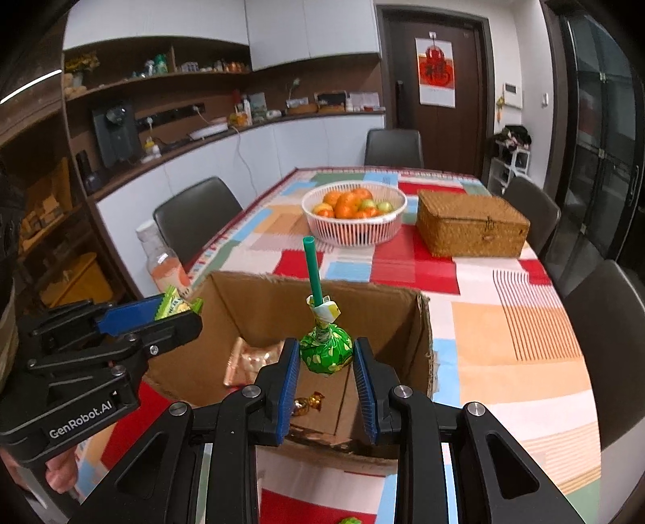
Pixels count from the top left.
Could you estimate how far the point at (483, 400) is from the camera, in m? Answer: 0.248 m
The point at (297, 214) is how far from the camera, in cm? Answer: 70.7 cm
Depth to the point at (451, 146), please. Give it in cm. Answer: 187.2 cm
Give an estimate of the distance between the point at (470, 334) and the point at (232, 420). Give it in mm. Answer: 372 mm
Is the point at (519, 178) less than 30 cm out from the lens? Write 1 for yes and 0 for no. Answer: 0
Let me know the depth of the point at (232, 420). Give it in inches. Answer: 2.4 in
